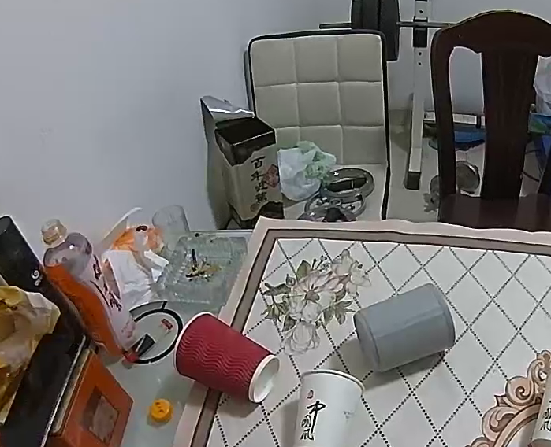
(1) Who's closer to the camera, the spot at (68, 104) or the red ribbed cup? If something is missing from the image, reply "None".
Solution: the red ribbed cup
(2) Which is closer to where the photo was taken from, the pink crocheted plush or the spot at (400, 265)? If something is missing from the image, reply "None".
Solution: None
(3) Between the spot at (370, 249) and the grey cup at (403, 328), what's the distance? No need to be exact. If something is missing from the image, reply "None".
Solution: approximately 0.23 m
